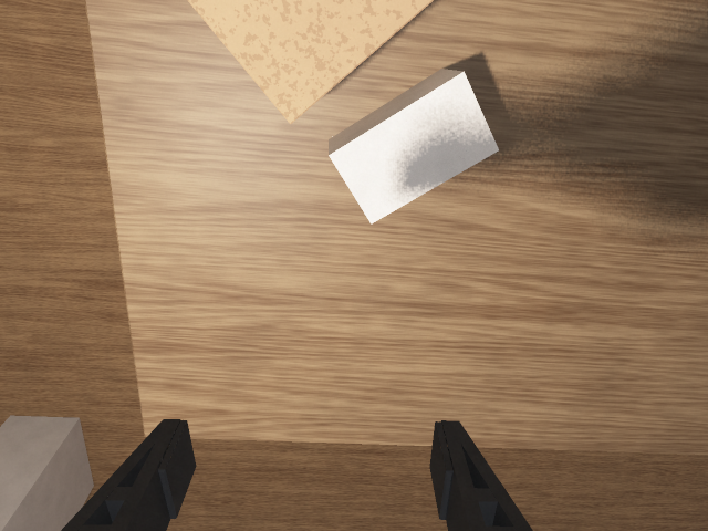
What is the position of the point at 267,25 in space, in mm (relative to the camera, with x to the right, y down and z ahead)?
(-47, -131, 245)

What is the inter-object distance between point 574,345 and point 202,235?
385mm

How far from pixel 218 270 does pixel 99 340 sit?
0.968 meters

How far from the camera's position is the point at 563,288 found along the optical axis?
43.5cm

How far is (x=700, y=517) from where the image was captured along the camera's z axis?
162.3 cm

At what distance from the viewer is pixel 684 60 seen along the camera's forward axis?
352 millimetres

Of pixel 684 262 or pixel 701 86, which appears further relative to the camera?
pixel 684 262

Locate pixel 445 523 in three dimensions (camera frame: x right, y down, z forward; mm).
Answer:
(319, 904, 1569)

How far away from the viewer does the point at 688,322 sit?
460 millimetres

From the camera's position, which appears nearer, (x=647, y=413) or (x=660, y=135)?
(x=660, y=135)

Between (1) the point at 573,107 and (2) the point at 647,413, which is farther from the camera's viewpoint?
(2) the point at 647,413

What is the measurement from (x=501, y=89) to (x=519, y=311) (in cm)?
21.1

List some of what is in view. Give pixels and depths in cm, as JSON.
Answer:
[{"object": "block", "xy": [413, 144], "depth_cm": 30.6}]

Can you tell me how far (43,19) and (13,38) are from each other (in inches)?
2.91

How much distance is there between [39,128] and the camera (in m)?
0.953

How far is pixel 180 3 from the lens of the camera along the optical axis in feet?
1.048

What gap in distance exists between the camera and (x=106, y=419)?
1298 mm

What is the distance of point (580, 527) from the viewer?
63.53 inches
